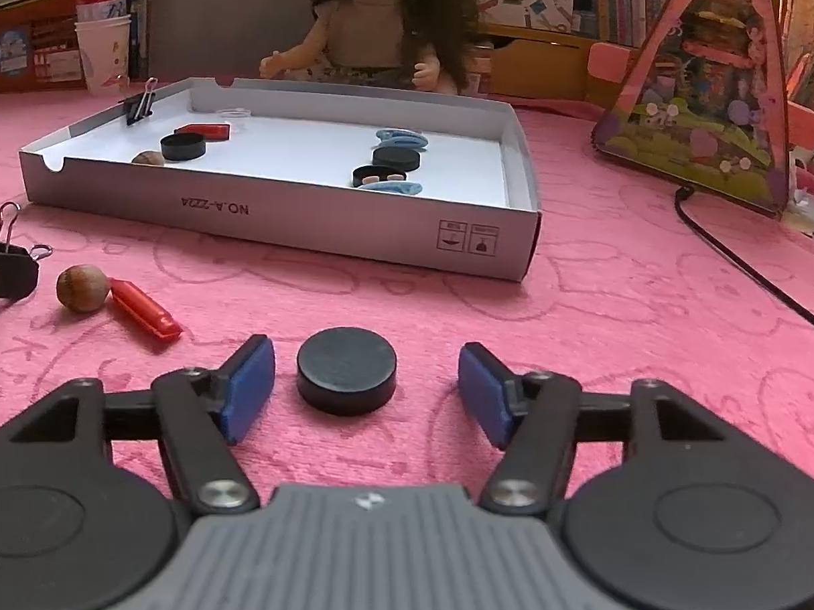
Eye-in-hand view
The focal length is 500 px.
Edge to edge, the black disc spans 3cm.
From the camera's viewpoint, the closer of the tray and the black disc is the black disc.
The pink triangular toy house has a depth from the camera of 33cm.
